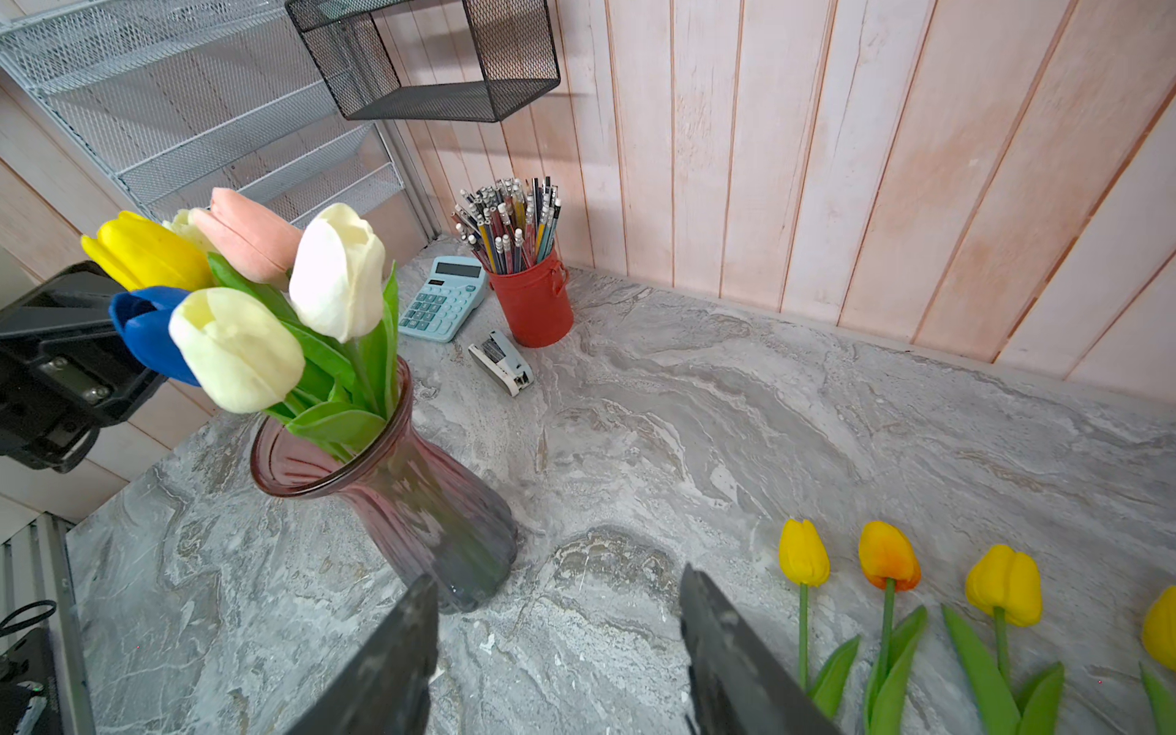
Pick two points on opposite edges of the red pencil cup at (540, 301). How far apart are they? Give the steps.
Actual size ≈ 8.5 cm
Edges: (504, 312), (567, 294)
Size in the image = √((567 − 504)² + (312 − 294)²) = 66 px
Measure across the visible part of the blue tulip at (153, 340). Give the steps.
Actual size ≈ 3.2 cm
Edges: (147, 288), (157, 371)
Size in the image = √((157 − 147)² + (371 − 288)²) = 84 px
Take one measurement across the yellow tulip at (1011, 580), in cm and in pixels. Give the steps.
Actual size ≈ 3.9 cm
Edges: (999, 608), (1023, 553)
Size in the image = √((1023 − 999)² + (608 − 553)²) = 60 px
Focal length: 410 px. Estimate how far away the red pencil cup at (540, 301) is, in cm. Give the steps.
Depth = focal length × actual size / size in the image = 410 × 8.5 / 66 = 52.8 cm
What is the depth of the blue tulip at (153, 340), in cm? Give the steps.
Depth = focal length × actual size / size in the image = 410 × 3.2 / 84 = 15.6 cm
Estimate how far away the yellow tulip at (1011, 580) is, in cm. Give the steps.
Depth = focal length × actual size / size in the image = 410 × 3.9 / 60 = 26.6 cm
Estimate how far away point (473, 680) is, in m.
0.329
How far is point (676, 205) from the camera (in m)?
0.533
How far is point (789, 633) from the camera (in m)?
0.300
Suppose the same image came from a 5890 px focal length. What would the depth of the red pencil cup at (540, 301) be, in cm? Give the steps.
Depth = focal length × actual size / size in the image = 5890 × 8.5 / 66 = 758.6 cm
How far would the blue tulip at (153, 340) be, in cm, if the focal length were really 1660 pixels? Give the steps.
Depth = focal length × actual size / size in the image = 1660 × 3.2 / 84 = 63.2 cm
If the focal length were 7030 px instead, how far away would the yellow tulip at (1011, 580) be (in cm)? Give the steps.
Depth = focal length × actual size / size in the image = 7030 × 3.9 / 60 = 456.9 cm
